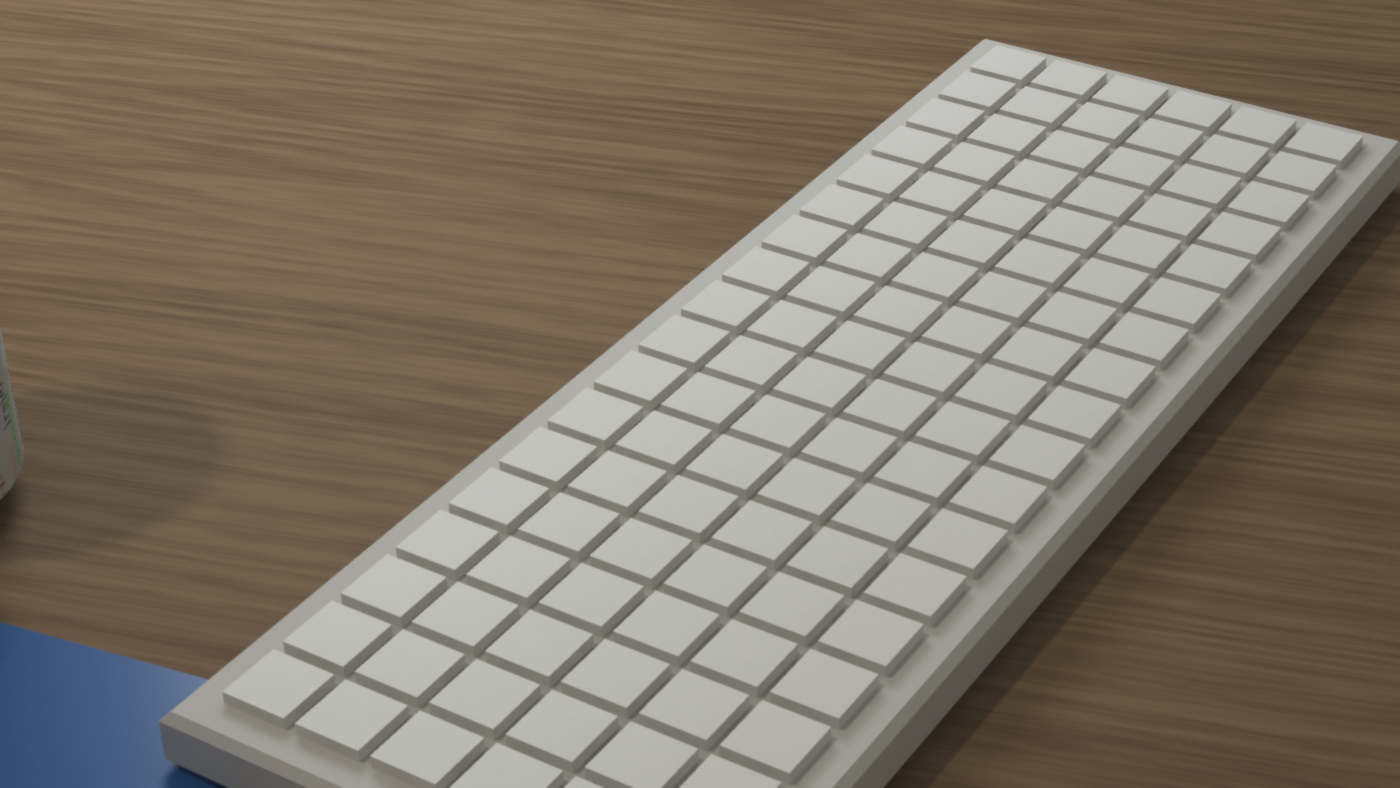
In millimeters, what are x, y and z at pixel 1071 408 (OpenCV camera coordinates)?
(86, 3, 629)

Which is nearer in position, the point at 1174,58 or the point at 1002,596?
the point at 1002,596

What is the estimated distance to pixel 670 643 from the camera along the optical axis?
1.839ft

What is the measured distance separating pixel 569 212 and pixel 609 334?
0.212ft

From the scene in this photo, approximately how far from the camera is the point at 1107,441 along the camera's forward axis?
0.62m

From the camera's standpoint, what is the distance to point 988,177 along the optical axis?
722mm

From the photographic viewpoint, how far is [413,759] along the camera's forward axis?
53.2 centimetres

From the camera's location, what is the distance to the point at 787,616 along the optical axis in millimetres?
567

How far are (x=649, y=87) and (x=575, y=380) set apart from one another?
18.5cm

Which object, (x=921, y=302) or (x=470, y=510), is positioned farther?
(x=921, y=302)

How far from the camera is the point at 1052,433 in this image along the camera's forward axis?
624 mm

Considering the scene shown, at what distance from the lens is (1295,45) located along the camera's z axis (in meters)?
0.82

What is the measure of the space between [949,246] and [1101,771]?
0.593 ft

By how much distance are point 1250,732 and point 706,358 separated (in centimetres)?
16.5

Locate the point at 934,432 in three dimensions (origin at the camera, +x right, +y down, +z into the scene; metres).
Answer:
(0.054, 0.009, 0.622)

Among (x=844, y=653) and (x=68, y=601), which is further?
(x=68, y=601)

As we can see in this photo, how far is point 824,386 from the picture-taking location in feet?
2.10
